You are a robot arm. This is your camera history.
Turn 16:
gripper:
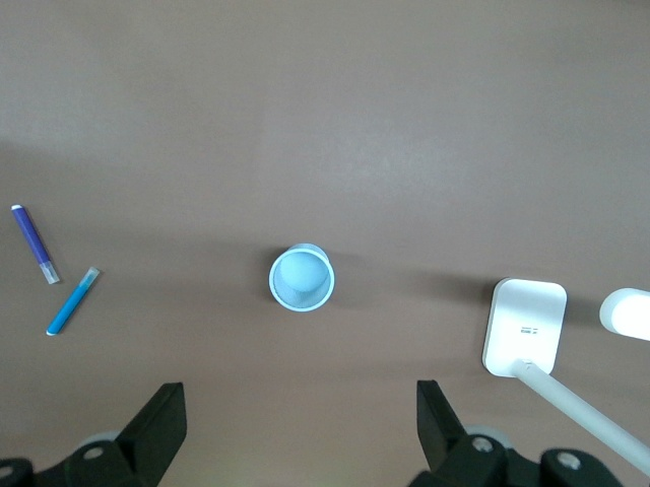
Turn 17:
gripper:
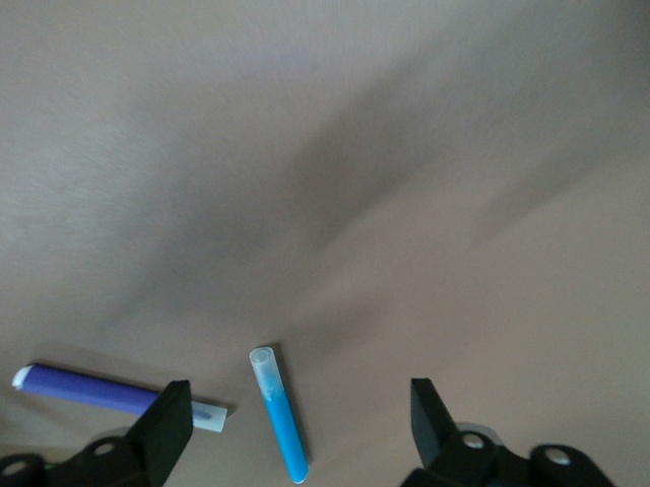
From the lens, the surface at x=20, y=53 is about 17 centimeters away.
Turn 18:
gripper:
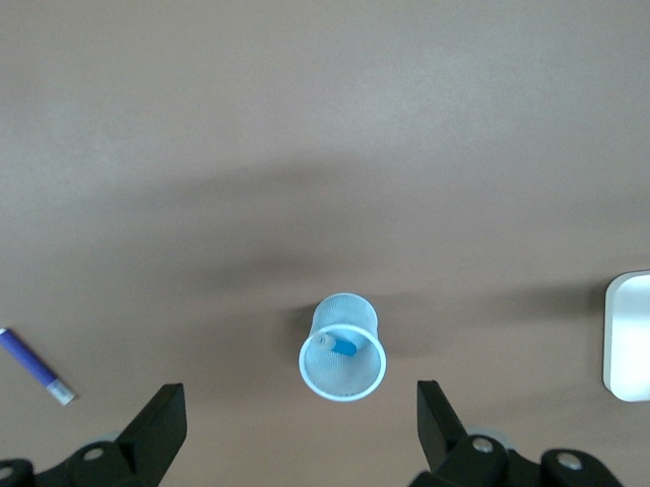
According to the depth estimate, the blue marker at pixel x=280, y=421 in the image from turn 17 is 27 centimeters from the camera.
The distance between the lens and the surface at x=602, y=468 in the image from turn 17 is 34 centimeters.
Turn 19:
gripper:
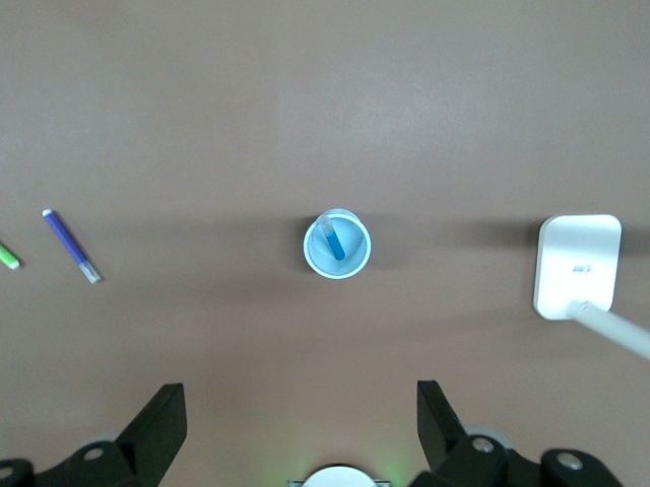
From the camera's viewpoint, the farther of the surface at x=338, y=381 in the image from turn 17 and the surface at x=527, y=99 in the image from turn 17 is the surface at x=338, y=381 in the image from turn 17.
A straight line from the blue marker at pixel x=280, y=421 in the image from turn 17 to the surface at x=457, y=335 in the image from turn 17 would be 13 centimeters long.
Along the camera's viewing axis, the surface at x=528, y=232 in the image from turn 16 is 64 centimeters out.
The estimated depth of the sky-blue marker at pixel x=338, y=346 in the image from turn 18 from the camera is 49 centimeters.
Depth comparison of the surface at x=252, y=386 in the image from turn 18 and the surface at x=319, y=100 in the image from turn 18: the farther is the surface at x=252, y=386 in the image from turn 18.
